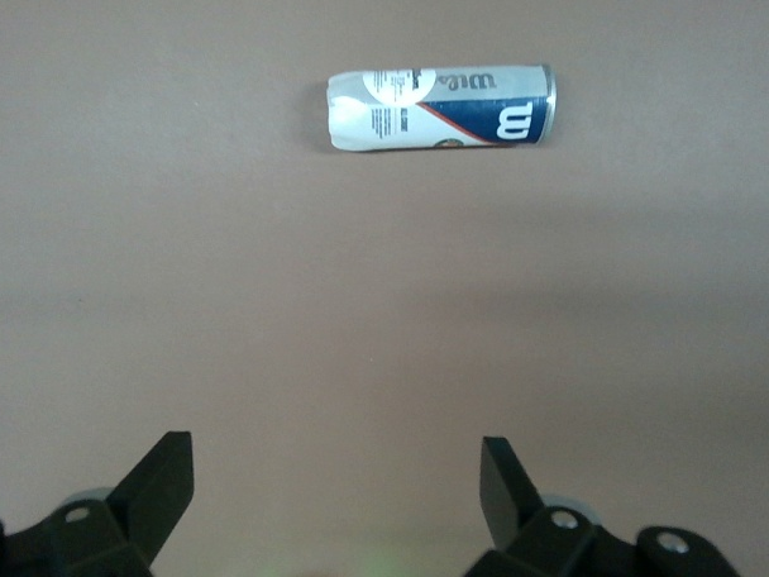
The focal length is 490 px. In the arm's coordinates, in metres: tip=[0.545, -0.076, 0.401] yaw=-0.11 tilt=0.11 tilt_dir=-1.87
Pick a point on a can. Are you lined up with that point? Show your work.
Can: at (453, 105)
Where the gripper would land: (366, 263)
Gap right in the image ≈ 0.086 m
Gap up in the image ≈ 0.160 m
Image right, in the arm's axes = (cos(yaw), sin(yaw)) = (cos(-0.11), sin(-0.11)) = (0.994, -0.110)
Image up, in the arm's axes = (-sin(yaw), cos(yaw)) = (0.110, 0.994)
Move = gap right * image right + gap up * image up = 0.086 * (0.994, -0.110) + 0.160 * (0.110, 0.994) = (0.103, 0.150) m
Goal = tip + move = (0.545, -0.076) + (0.103, 0.150) = (0.648, 0.074) m
Distance to move = sqrt(0.103^2 + 0.150^2) = 0.182 m
Lined up (within 0.02 m)? 0.182 >= 0.02, so no
